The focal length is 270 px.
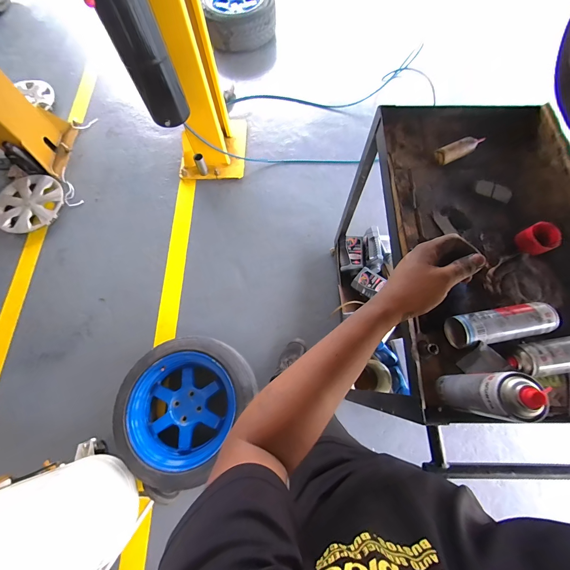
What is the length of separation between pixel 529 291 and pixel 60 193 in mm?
2122

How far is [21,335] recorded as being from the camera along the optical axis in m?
1.321

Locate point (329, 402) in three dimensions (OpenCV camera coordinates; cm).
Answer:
(5.1, 13.6, 31.6)

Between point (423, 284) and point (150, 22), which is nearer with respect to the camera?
point (423, 284)

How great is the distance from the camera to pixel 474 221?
0.678 m

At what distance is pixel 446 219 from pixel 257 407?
2.077ft

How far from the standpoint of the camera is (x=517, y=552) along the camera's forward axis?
217 millimetres

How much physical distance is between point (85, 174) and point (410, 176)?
1817mm

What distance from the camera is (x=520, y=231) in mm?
657

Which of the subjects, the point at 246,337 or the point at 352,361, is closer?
the point at 352,361

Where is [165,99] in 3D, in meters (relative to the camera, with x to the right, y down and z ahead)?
(-0.471, -0.731, 1.078)

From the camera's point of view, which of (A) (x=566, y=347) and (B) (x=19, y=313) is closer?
(A) (x=566, y=347)

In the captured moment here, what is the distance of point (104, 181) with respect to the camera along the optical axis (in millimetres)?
1636

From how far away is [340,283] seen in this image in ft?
4.378

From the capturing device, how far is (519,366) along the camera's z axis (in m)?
0.518

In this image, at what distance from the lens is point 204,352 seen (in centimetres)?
112.2

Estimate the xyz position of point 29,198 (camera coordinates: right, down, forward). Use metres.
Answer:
(-1.428, -0.486, 1.532)

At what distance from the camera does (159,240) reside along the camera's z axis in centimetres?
154.1

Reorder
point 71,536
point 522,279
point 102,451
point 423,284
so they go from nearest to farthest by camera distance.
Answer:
point 423,284
point 522,279
point 71,536
point 102,451

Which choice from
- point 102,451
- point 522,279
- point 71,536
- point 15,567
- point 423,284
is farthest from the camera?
point 102,451

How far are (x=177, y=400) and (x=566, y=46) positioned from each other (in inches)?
54.68

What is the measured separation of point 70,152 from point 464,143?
2097 millimetres

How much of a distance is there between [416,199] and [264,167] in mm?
1168
